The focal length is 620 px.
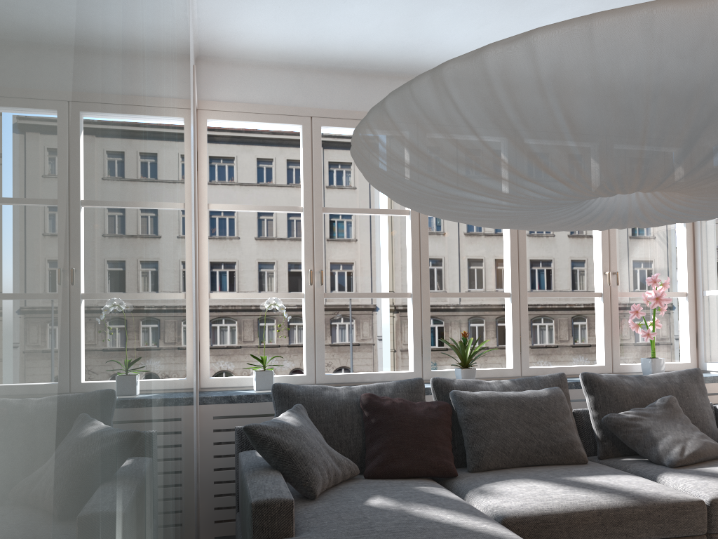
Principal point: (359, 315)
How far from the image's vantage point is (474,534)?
6.94 ft

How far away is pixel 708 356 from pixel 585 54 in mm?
16677

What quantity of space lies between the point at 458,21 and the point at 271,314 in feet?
186

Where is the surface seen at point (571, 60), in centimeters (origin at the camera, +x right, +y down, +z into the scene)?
(36, -43, 104)

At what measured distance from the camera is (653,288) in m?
4.20

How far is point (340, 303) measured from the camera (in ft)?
192

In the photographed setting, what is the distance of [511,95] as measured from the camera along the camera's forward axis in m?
1.12

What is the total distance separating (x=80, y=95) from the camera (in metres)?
0.39

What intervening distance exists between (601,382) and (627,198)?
6.76ft

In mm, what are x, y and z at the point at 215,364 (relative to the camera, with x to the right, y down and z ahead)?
(-13725, 4631, 59352)

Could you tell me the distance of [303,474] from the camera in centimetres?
261

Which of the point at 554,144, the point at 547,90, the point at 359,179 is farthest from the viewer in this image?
the point at 359,179

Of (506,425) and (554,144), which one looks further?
(506,425)

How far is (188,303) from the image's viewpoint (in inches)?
89.1

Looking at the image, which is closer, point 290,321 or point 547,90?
point 547,90

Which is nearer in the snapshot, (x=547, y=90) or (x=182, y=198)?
(x=547, y=90)

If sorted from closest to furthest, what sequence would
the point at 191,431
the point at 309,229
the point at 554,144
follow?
the point at 554,144 → the point at 191,431 → the point at 309,229

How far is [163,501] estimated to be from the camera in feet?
3.29

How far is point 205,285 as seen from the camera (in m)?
3.65

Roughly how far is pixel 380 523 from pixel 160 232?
1561 millimetres

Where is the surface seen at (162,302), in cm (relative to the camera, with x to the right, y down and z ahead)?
(-33, -2, 103)

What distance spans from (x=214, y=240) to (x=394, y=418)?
59.1 m

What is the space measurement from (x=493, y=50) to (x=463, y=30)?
260 cm
